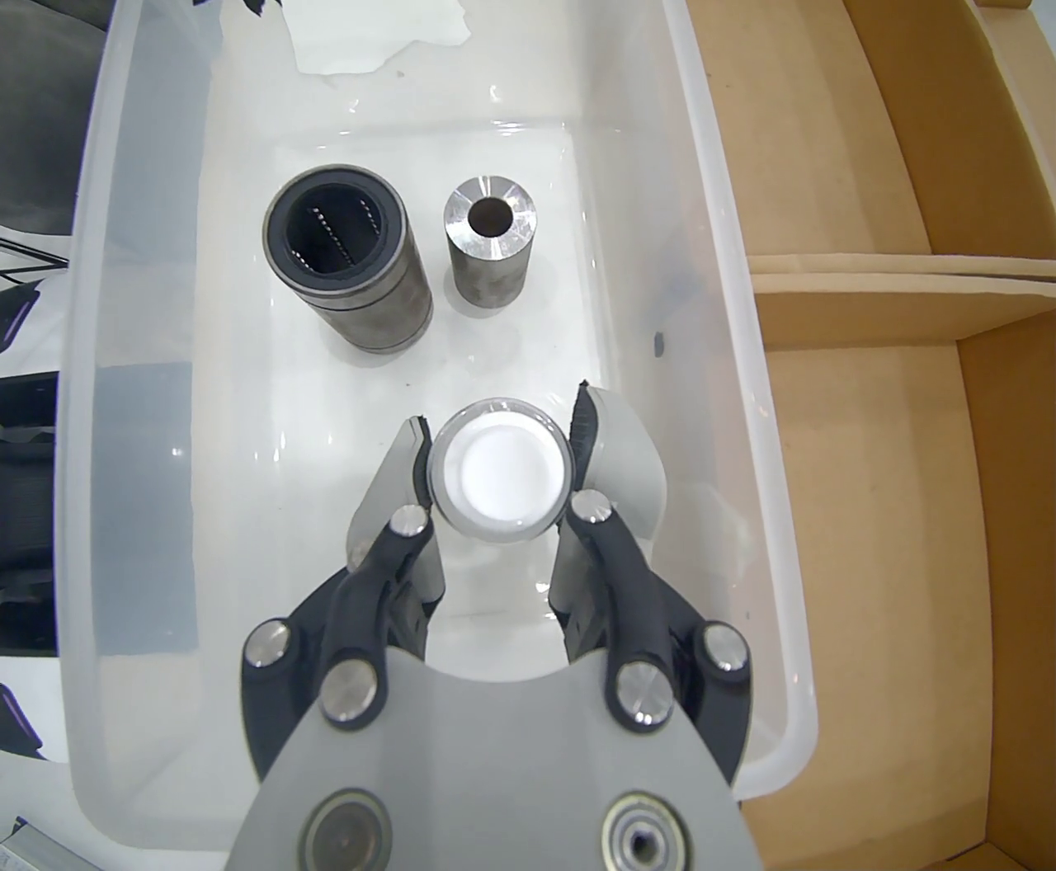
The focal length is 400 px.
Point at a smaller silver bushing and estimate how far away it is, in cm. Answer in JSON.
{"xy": [488, 242], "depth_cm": 15.9}
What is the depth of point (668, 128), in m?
0.132
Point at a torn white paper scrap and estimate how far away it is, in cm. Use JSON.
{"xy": [374, 31], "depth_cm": 16.4}
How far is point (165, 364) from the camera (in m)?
0.145
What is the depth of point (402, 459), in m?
0.108
